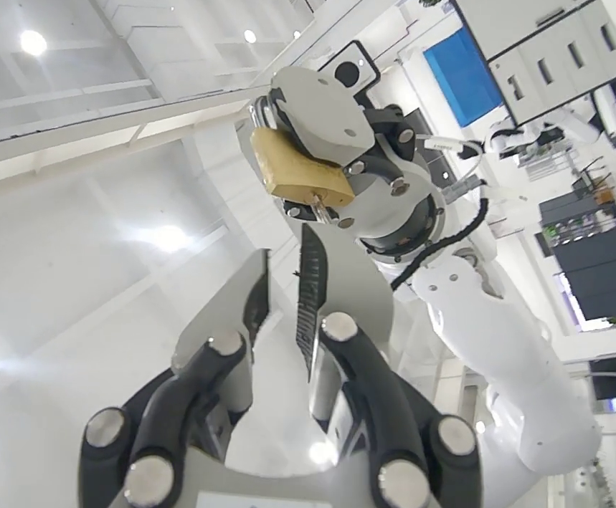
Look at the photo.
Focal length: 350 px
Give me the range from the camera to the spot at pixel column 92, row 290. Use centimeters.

285.9 centimeters

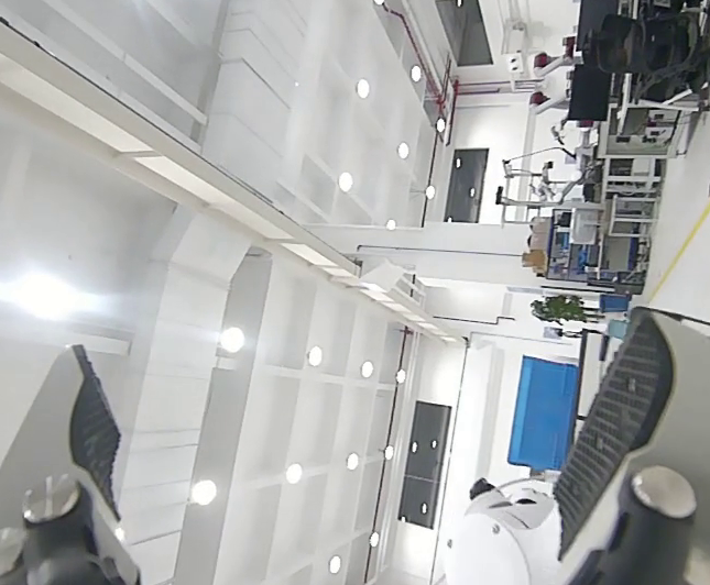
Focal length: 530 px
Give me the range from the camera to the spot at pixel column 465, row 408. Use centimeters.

643.0 centimeters

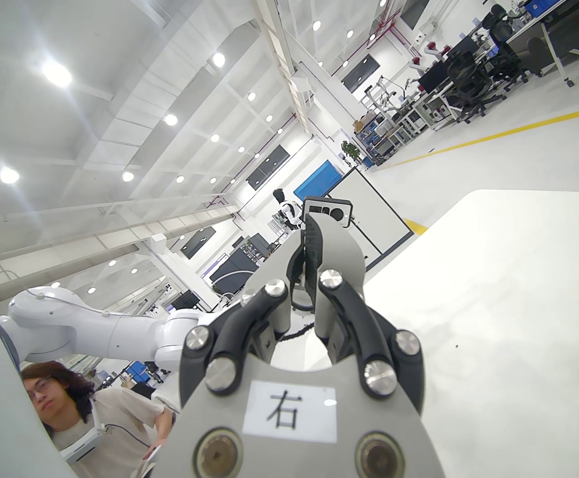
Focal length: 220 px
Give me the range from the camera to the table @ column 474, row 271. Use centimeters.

34.1 centimeters

